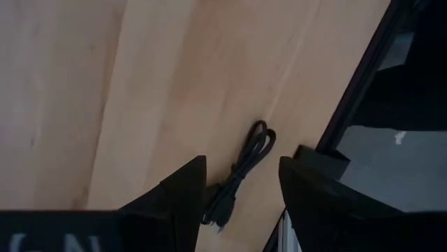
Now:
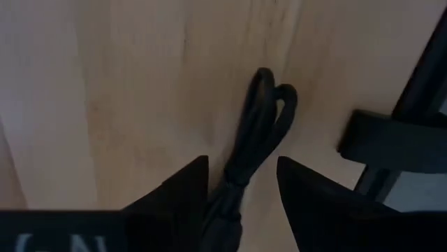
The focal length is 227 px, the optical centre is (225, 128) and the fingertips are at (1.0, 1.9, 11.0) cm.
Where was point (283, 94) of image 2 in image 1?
[269, 134]
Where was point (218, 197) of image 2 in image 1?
[229, 183]
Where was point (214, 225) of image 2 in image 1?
[224, 200]
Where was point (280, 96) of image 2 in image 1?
[268, 134]
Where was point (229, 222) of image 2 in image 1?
[232, 199]
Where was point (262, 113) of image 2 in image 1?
[258, 140]
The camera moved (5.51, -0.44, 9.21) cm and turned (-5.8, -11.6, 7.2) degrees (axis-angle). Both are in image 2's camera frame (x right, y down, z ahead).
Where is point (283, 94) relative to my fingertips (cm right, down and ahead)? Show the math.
In image 1: (269, 134)
Lens distortion: small
Without the rotation = (269, 134) rotated by (5.8, 11.6, -7.2) degrees = (318, 102)
Parallax in x = 318 - 283 = 35 px
Pixels from centre = 318 - 225 = 93 px
Depth = (focal length * move right - pixels from centre * move ahead) / parallax = (227 * 5.51 - 93 * 9.21) / 35 = (1250.77 - 856.53) / 35 = 394.24 / 35 = 11.3 cm
Right of the camera = (x - centre x) * depth / focal length = (283 - 225) * 11.3 / 227 = 2.9 cm
Down from the camera = (y - centre y) * depth / focal length = (94 - 128) * 11.3 / 227 = -1.7 cm
From the fingertips = (right, down, depth) - fingertips = (2.9, -1.7, 11.3) - (1.0, 1.9, 11.0) = (1.9, -3.6, 0.3) cm
If I closed now, would that point be between the fingertips? no
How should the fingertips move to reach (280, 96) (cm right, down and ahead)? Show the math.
In image 1: (268, 134)
Lens distortion: small
Without the rotation = (268, 134) rotated by (5.8, 11.6, -7.2) degrees = (317, 102)
Parallax in x = 317 - 280 = 37 px
Pixels from centre = 317 - 225 = 92 px
Depth = (focal length * move right - pixels from centre * move ahead) / parallax = (227 * 5.51 - 92 * 9.21) / 37 = (1250.77 - 847.32) / 37 = 403.45 / 37 = 10.9 cm
Right of the camera = (x - centre x) * depth / focal length = (280 - 225) * 10.9 / 227 = 2.6 cm
Down from the camera = (y - centre y) * depth / focal length = (96 - 128) * 10.9 / 227 = -1.5 cm
From the fingertips = (right, down, depth) - fingertips = (2.6, -1.5, 10.9) - (1.0, 1.9, 11.0) = (1.6, -3.4, -0.1) cm
If I closed now, would that point be between the fingertips? no
